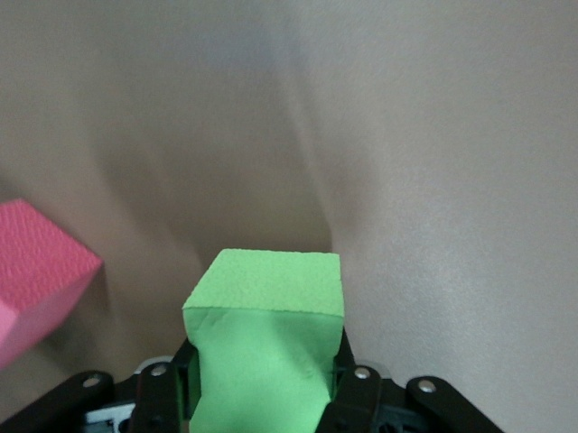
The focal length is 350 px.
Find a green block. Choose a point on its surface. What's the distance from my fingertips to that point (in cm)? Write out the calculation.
Where the fingertips would meet: pixel (269, 352), depth ~ 16.4 cm
Green block: pixel (264, 311), depth ~ 12.7 cm
Forward = object depth - fingertip depth = 12.7 - 16.4 = -3.7 cm
Right of the fingertips ~ 0.0 cm
Down from the fingertips ~ -2.9 cm
Total distance = sqrt(forward**2 + right**2 + down**2) = sqrt((-3.7)**2 + 0.0**2 + (-2.9)**2) = 4.7 cm
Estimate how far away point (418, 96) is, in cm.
16.3
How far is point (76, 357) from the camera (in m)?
0.234
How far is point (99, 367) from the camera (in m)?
0.234
